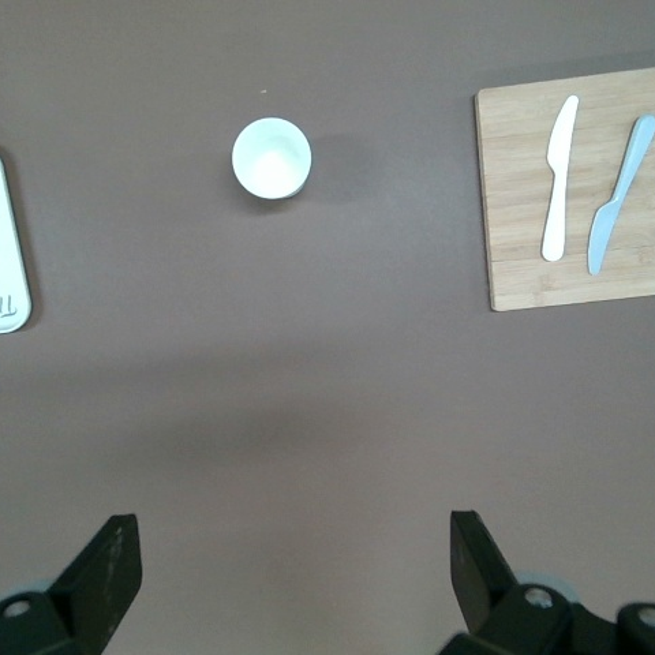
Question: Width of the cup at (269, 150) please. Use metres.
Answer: roughly 0.077 metres

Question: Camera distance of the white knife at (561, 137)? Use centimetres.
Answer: roughly 56.2 centimetres

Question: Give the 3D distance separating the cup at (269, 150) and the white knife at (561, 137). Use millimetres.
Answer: roughly 312 millimetres

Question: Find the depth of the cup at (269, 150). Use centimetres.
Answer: roughly 55.5 centimetres

